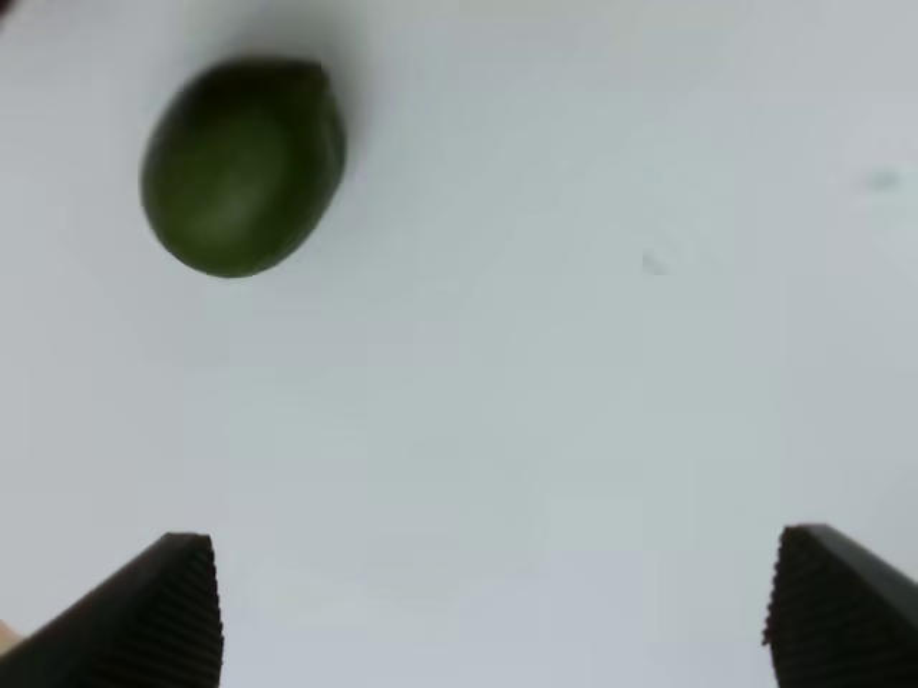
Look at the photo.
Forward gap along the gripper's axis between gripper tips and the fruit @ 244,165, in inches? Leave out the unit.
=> 5
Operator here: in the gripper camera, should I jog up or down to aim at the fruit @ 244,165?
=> up
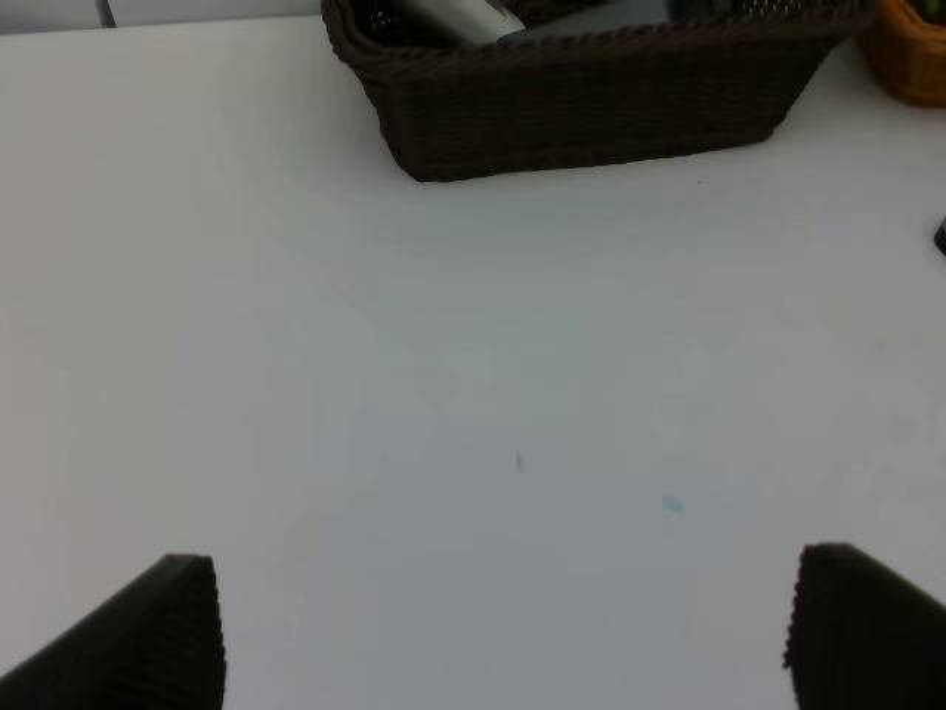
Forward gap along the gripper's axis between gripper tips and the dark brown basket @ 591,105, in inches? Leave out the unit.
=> 16
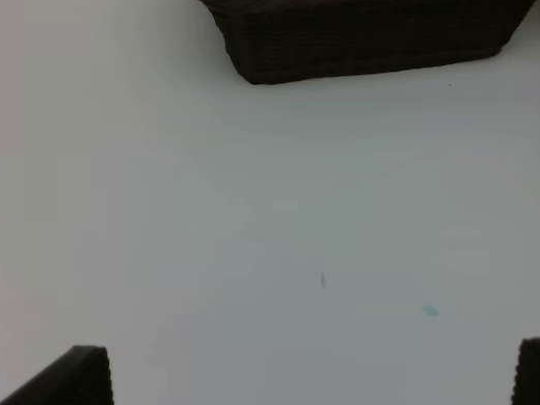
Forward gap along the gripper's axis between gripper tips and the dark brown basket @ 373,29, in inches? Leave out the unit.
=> 16
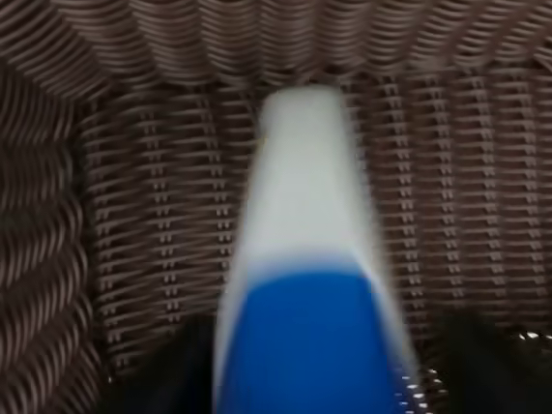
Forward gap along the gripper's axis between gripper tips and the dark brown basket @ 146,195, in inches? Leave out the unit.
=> 5
